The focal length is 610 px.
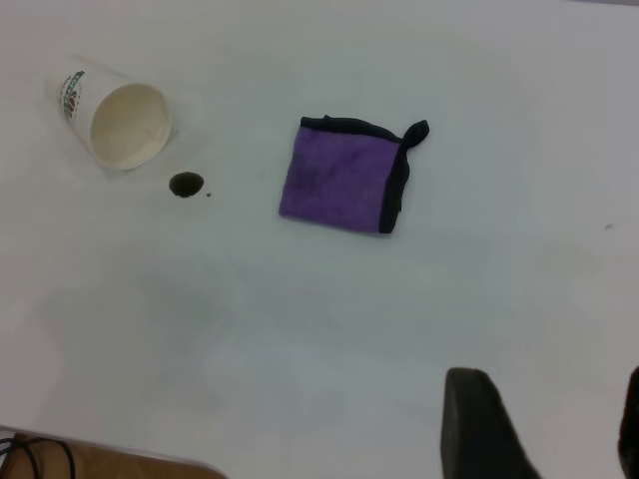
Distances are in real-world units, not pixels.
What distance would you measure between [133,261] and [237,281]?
0.099 m

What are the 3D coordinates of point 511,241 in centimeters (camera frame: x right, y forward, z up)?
(17.7, 54.6, 0.2)

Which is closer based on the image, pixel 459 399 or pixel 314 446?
pixel 459 399

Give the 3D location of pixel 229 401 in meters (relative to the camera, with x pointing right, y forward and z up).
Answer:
(-0.067, 0.481, -0.124)

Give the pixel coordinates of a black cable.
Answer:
(33, 459)

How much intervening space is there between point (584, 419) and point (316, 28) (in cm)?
50.0

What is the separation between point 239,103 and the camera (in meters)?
0.653

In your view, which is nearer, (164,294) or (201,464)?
(201,464)

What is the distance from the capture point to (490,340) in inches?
19.58

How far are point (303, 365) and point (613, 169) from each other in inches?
13.83

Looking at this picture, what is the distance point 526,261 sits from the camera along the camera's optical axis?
534 millimetres

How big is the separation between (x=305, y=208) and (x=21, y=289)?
26.3 cm

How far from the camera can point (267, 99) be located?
654 millimetres

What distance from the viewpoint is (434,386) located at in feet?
1.572

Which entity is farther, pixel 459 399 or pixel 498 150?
pixel 498 150

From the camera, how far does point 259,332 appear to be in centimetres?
51.0

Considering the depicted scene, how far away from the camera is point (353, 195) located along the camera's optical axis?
571mm

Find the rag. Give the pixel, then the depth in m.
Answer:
(342, 179), 0.582 m

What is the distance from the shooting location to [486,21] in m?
0.702
